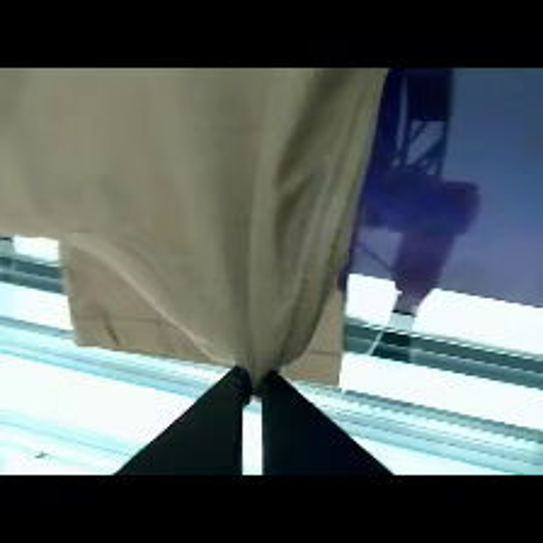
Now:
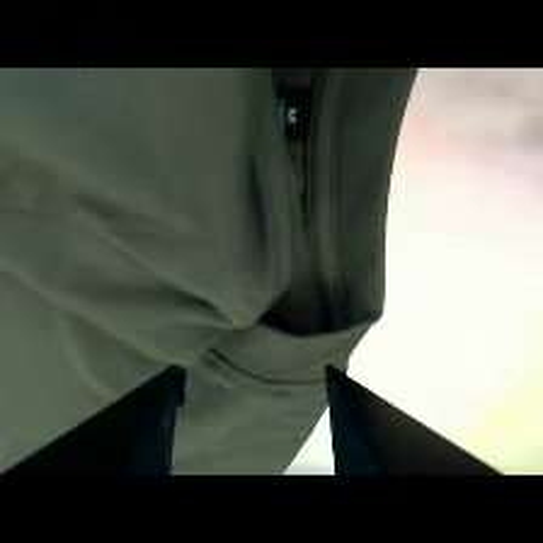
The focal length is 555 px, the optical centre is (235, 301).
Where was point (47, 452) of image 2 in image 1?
on the gripper
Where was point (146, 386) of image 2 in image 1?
on the gripper
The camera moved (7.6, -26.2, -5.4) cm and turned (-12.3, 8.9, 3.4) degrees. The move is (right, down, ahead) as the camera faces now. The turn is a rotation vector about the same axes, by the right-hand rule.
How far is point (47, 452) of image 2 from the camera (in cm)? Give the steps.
In image 1: it moves with the camera, so can't triangulate
Depth ≈ 12.5 cm
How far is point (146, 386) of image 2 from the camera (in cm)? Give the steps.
In image 1: it moves with the camera, so can't triangulate
Depth ≈ 16.8 cm
